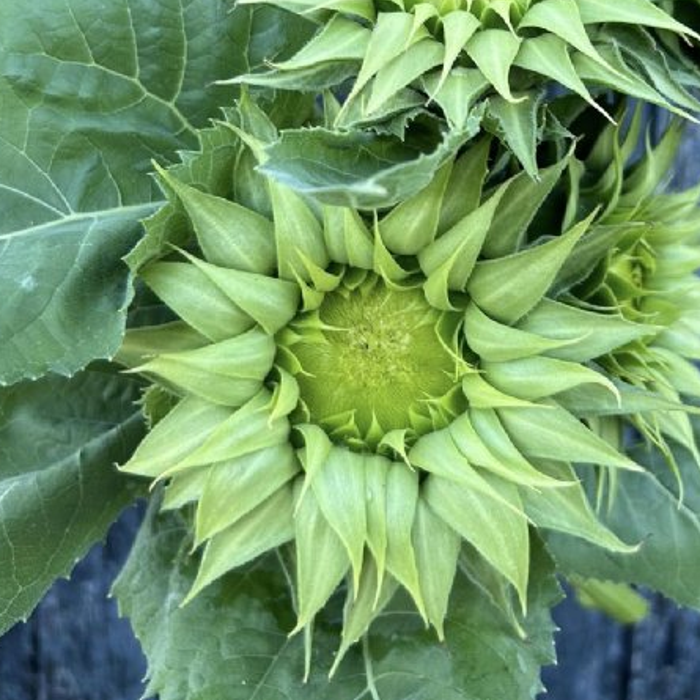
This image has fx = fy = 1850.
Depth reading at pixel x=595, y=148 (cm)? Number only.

54.1

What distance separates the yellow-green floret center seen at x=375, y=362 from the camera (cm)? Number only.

50.9

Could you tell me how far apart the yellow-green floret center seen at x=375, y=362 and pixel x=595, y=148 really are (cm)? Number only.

9.3

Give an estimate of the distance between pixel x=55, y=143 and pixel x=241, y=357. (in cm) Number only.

9.8

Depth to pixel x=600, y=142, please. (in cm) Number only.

54.1

